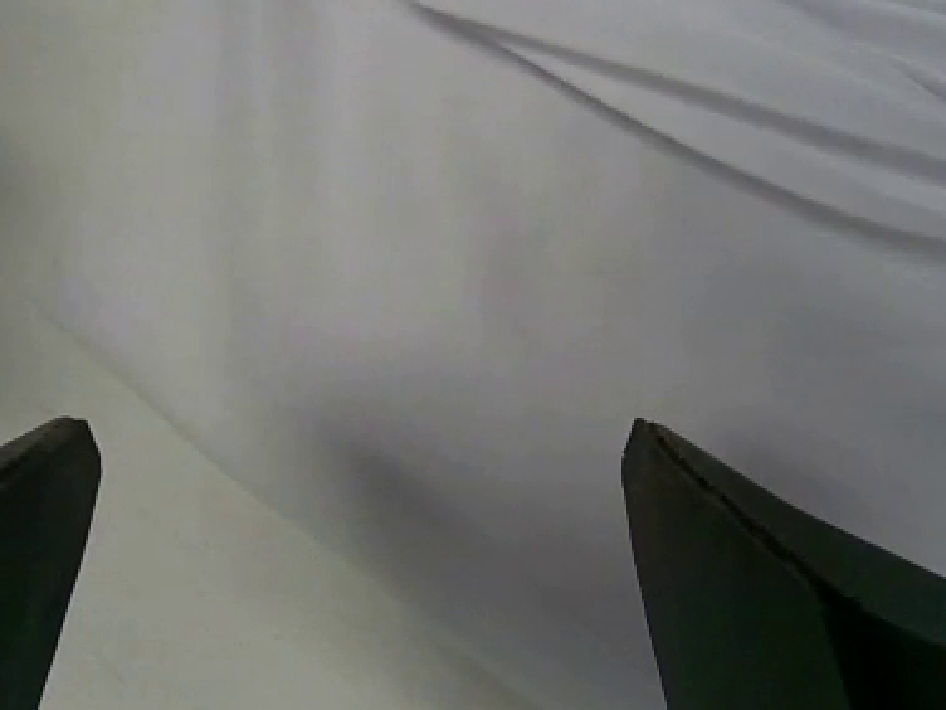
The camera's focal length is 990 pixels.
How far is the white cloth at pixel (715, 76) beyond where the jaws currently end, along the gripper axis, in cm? 9.1 cm
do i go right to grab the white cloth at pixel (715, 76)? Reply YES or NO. YES
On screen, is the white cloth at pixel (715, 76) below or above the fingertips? above
